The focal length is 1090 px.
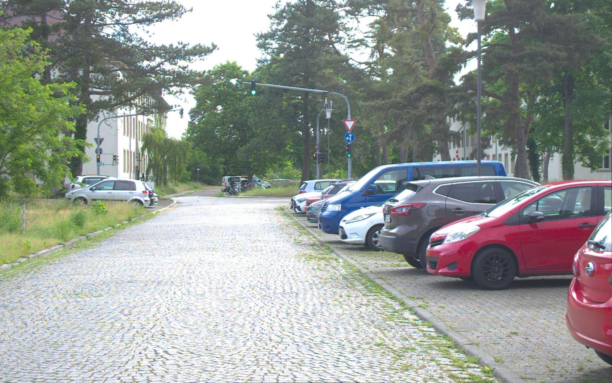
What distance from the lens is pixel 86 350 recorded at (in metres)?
9.46

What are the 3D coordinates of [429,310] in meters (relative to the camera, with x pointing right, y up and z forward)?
(1.50, -1.45, 13.06)

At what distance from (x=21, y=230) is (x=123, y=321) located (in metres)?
15.1

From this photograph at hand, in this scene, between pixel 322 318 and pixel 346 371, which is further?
pixel 322 318

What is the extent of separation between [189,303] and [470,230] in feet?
13.9

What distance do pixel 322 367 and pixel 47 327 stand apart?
368 cm

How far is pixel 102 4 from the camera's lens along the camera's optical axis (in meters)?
63.7

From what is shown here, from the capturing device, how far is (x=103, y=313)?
1225 cm

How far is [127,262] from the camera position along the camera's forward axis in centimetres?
1990

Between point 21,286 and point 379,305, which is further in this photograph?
point 21,286

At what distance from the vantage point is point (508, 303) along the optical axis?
44.9 ft

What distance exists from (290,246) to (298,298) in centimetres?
1158

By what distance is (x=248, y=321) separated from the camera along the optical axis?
11606 mm

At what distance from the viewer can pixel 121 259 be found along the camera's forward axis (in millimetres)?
20653

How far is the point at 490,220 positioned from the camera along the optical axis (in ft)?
50.6

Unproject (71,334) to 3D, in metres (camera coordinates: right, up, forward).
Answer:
(-2.26, -1.42, 10.61)

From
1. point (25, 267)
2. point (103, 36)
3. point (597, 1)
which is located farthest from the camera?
point (103, 36)

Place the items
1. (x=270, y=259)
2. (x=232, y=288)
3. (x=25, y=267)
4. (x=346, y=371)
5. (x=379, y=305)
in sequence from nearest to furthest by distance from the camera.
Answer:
(x=346, y=371)
(x=379, y=305)
(x=232, y=288)
(x=25, y=267)
(x=270, y=259)

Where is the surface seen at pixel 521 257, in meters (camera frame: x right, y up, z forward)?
(3.03, -0.97, 15.18)

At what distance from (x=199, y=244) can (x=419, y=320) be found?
12.7 meters

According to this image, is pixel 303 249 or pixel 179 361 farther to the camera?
pixel 303 249

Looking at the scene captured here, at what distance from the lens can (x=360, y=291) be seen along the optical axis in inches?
606

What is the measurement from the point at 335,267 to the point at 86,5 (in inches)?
1898
